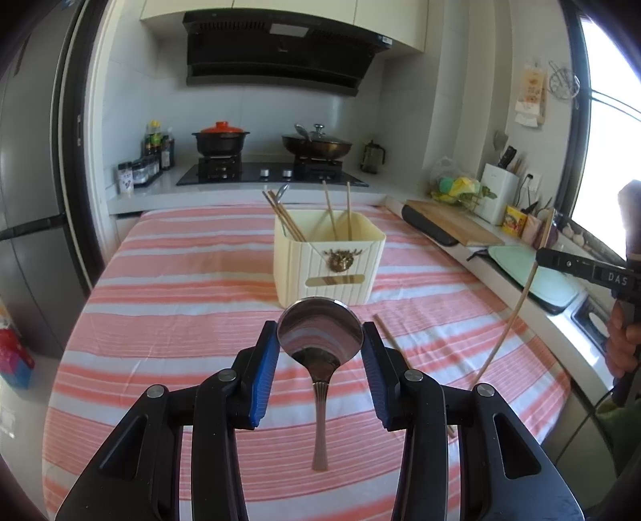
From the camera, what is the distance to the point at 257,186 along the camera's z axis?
0.77 m

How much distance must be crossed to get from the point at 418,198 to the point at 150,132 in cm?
126.8

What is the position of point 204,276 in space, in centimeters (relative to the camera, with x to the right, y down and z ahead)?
(-21.0, 2.0, 42.4)

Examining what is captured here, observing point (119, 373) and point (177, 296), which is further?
point (177, 296)

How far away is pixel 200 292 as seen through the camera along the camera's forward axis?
1.275ft

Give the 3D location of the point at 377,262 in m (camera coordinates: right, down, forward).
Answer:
(0.094, -0.005, 0.383)

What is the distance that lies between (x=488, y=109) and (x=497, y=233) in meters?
0.56

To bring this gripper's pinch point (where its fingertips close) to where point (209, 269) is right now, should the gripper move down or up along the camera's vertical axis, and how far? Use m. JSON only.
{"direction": "up", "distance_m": 0.026}

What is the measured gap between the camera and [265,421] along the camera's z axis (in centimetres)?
22.8

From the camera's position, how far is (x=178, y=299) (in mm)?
363

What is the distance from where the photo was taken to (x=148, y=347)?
0.27 meters

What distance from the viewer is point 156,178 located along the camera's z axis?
0.81 meters

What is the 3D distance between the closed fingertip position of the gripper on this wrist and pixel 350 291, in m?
0.27

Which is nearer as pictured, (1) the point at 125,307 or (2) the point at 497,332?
(1) the point at 125,307

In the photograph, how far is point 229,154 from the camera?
898mm

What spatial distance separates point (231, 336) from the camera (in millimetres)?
324

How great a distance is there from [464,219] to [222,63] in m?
1.21

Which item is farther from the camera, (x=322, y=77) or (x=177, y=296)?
(x=322, y=77)

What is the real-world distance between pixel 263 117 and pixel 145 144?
0.62 metres

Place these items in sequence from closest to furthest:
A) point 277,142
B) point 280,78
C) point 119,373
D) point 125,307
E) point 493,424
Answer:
point 493,424, point 119,373, point 125,307, point 280,78, point 277,142

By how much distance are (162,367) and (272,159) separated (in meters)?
1.21

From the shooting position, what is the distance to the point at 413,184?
3.463ft

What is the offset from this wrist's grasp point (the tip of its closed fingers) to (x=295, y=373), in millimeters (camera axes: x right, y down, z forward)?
(-28, 101, 159)

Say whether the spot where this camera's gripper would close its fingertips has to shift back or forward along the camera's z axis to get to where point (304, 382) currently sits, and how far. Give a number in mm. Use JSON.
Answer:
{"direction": "forward", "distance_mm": 150}

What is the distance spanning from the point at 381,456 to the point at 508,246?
71.8 centimetres

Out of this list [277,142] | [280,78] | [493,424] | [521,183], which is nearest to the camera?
[493,424]

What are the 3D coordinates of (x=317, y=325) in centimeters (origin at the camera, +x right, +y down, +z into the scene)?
(0.0, 2.9, 11.9)
